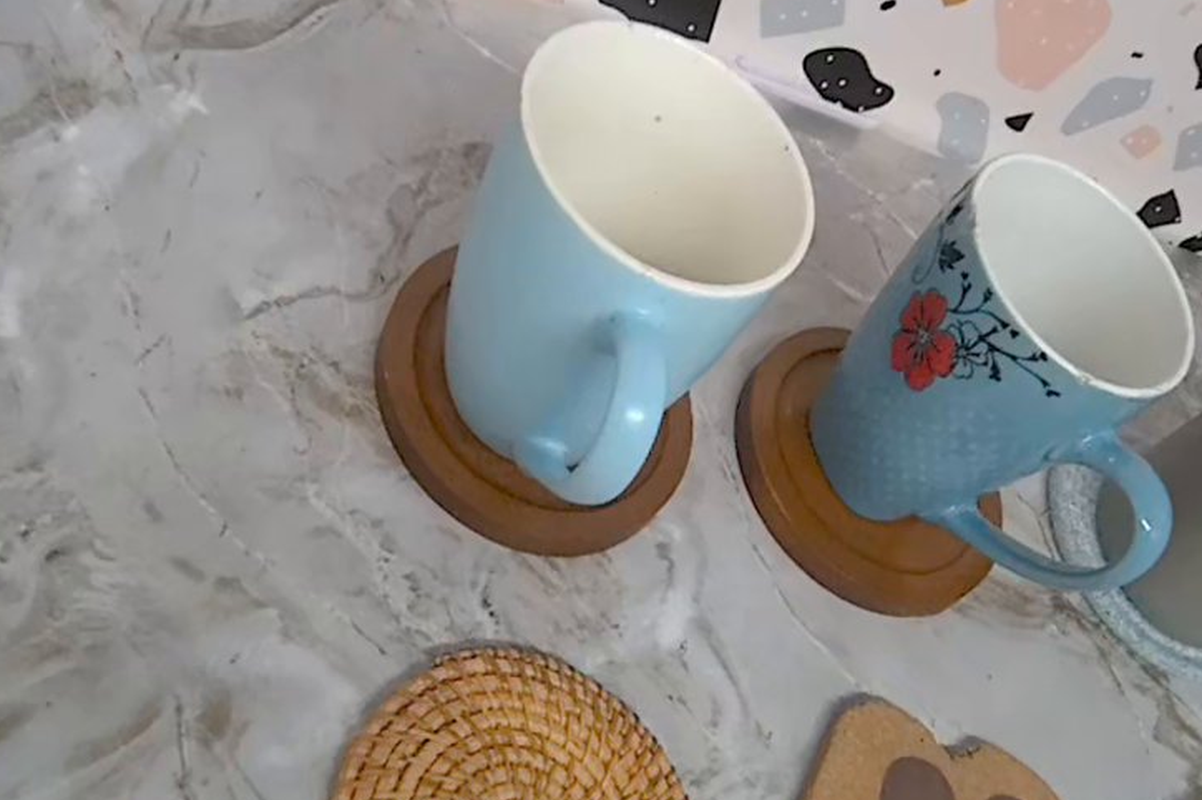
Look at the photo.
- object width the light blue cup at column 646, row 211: 7.3 cm.
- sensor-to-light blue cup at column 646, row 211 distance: 32.4 cm.
